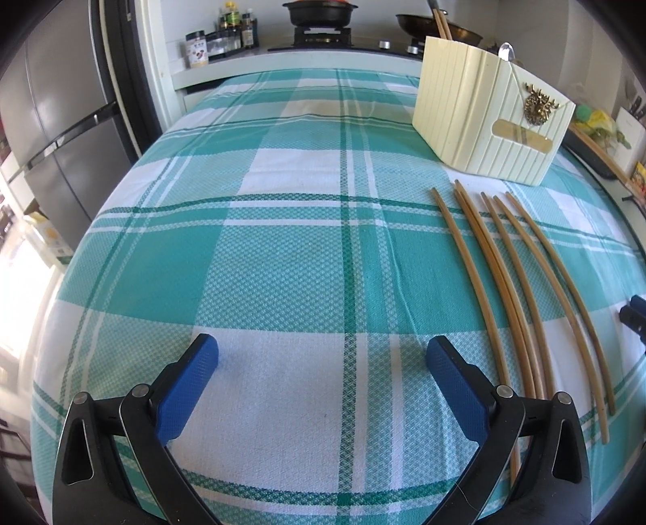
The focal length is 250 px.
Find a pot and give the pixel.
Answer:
(318, 12)

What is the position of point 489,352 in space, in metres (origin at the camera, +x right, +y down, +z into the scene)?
(0.090, 0.046, 0.106)

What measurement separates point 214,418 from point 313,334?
0.204 feet

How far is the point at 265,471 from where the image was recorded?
0.076 m

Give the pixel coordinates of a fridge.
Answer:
(48, 120)

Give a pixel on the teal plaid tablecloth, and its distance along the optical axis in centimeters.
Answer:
[306,242], 14.8 centimeters

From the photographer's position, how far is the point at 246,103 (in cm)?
31.9

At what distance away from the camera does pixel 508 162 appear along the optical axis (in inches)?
7.27

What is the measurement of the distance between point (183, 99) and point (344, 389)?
75.6cm

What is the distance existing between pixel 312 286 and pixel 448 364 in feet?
0.255

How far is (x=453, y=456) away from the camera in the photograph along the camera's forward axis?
77 millimetres

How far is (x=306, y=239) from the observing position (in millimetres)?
149

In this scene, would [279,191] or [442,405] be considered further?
[279,191]

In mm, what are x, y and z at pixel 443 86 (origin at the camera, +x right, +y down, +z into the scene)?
(118, -175, 172)

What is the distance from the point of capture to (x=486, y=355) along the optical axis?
105 mm

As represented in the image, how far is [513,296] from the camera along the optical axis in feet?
0.393

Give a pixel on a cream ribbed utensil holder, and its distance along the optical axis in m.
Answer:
(490,120), 0.152 m

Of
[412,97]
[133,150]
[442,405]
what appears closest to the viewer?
[442,405]

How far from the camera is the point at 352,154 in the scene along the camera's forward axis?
0.210 meters

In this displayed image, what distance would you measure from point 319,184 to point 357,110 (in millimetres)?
191

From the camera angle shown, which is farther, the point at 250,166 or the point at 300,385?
the point at 250,166
